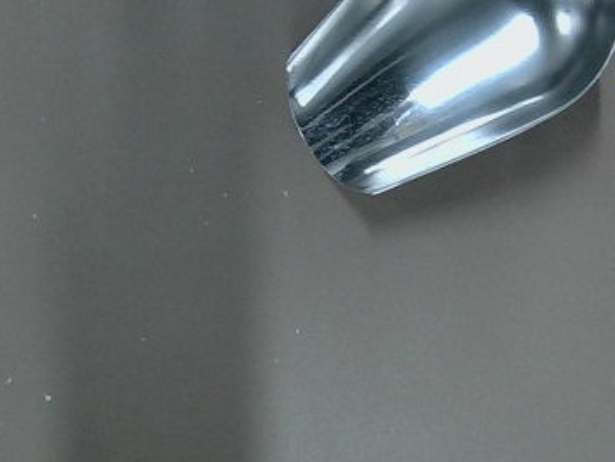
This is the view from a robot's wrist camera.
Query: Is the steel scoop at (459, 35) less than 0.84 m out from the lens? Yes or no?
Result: yes
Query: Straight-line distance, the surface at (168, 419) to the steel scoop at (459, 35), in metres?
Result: That's roughly 0.214 m.
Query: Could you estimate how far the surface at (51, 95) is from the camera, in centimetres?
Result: Its depth is about 37.8 cm.
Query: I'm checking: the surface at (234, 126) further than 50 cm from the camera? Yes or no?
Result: no
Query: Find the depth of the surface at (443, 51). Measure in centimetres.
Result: 33.8 cm or so.
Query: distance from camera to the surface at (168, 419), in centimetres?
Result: About 37.4 cm from the camera.
